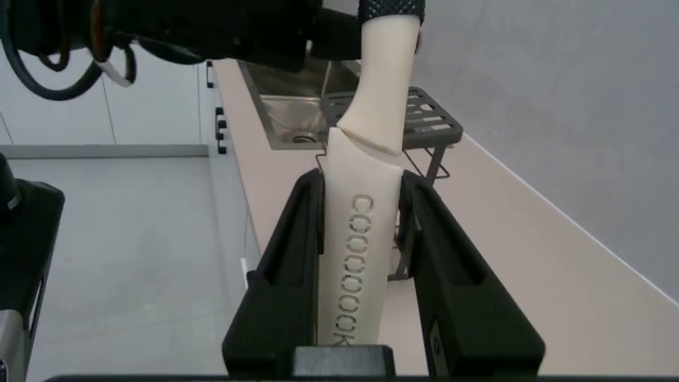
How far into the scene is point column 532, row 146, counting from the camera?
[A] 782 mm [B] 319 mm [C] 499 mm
A
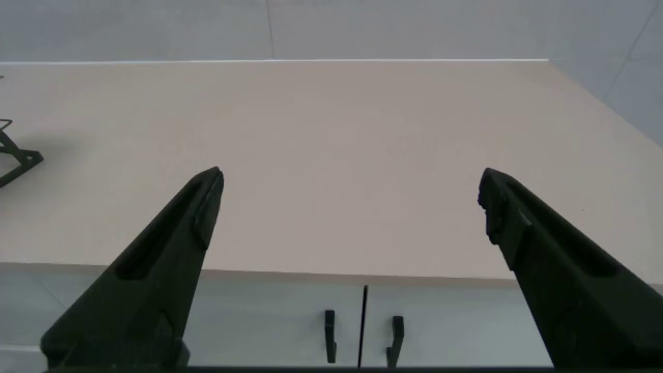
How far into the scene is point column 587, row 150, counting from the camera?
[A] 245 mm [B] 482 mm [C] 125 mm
B
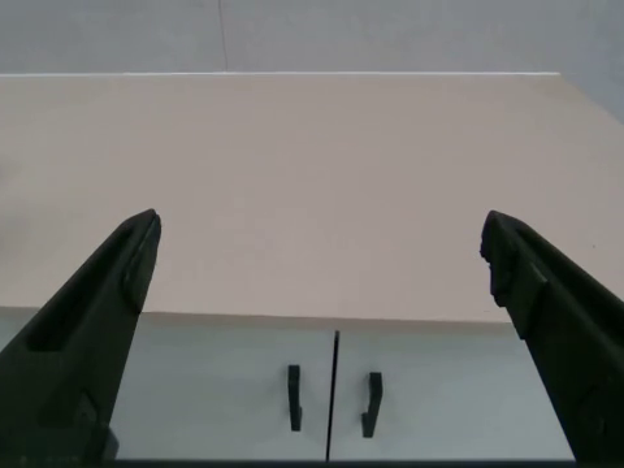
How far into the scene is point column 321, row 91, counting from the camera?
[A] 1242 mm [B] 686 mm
B
